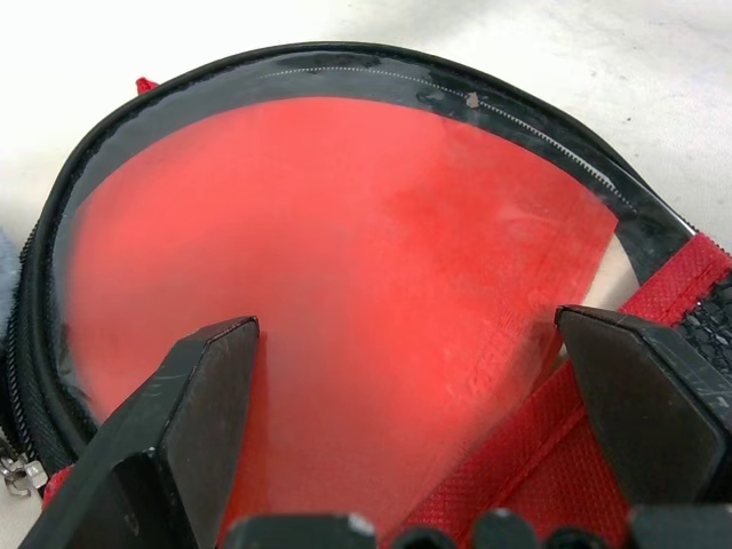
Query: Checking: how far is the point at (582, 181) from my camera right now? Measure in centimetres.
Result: approx. 13.6 cm
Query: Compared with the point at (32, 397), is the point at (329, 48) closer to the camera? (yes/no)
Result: no
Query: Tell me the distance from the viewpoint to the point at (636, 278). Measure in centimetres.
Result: approx. 12.0 cm
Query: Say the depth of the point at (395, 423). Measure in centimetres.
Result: approx. 9.8 cm
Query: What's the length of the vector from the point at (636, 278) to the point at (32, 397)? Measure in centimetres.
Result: approx. 14.4 cm
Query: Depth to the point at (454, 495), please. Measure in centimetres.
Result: approx. 8.8 cm
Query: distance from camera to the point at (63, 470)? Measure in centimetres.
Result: approx. 7.7 cm
